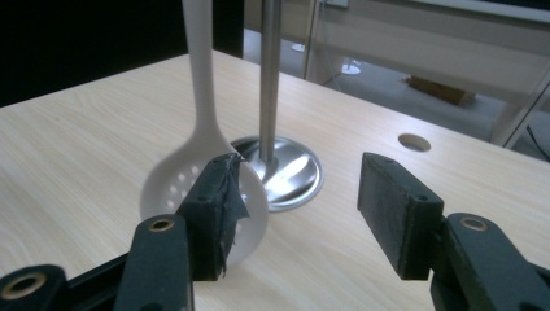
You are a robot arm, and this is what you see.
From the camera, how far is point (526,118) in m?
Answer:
1.418m
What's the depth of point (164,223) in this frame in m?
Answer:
0.068m
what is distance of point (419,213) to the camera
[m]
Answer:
0.070m
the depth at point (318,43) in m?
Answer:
1.842m
